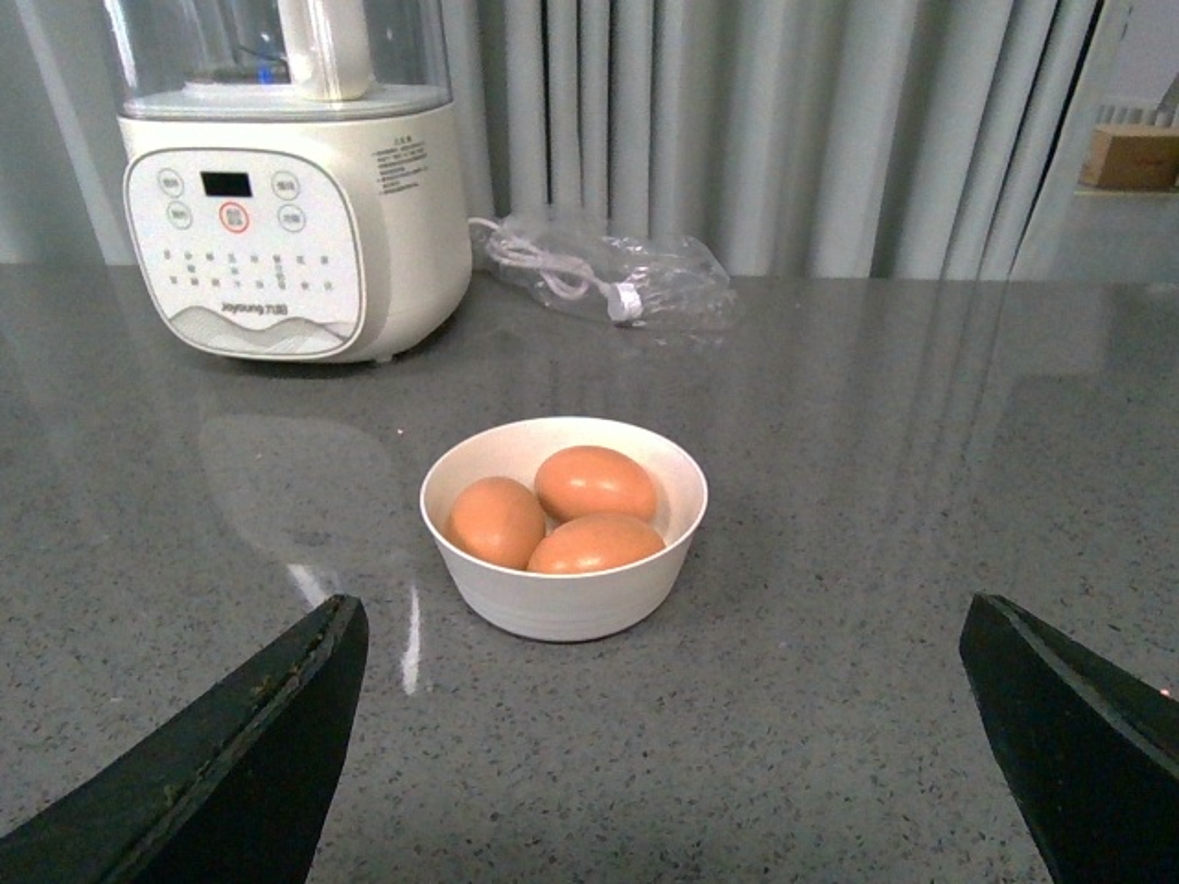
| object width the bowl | 4 inches |
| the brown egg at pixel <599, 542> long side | 2 inches |
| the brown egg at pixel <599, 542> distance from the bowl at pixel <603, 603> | 1 inch |
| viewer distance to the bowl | 11 inches |
